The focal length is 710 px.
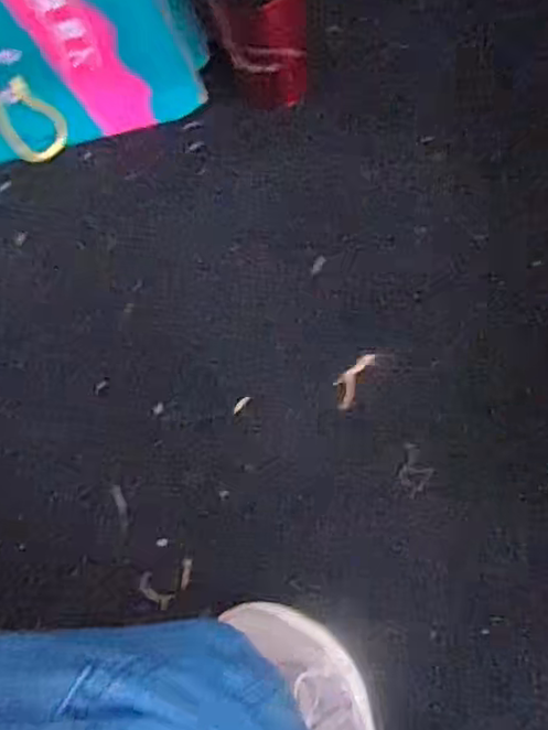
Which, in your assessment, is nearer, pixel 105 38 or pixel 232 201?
pixel 105 38

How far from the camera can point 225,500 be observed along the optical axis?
0.629 m

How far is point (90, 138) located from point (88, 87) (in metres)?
0.061

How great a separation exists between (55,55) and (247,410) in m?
0.321

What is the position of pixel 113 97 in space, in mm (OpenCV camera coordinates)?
(-135, -225, 606)

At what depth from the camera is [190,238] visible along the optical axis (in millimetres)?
637

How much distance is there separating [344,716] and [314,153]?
0.457m

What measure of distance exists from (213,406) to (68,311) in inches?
6.19

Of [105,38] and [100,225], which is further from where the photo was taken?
[100,225]

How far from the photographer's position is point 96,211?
2.152 feet

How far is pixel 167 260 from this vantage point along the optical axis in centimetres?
64.4

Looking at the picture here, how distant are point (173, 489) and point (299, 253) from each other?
23.3 centimetres

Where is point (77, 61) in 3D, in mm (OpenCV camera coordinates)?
(-151, -236, 559)

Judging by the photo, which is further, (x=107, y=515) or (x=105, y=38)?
(x=107, y=515)

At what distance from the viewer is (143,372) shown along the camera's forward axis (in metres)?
0.646

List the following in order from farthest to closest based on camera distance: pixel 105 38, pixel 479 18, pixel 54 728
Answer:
1. pixel 479 18
2. pixel 105 38
3. pixel 54 728

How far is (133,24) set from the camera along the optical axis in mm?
528

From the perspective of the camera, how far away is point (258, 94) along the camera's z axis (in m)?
0.619

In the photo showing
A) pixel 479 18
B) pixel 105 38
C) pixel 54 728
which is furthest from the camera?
pixel 479 18

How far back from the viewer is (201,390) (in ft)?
2.095

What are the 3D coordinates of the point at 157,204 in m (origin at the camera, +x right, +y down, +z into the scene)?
(-0.104, -0.144, 0.645)

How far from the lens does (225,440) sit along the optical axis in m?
0.634

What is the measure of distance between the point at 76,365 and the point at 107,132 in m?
0.210
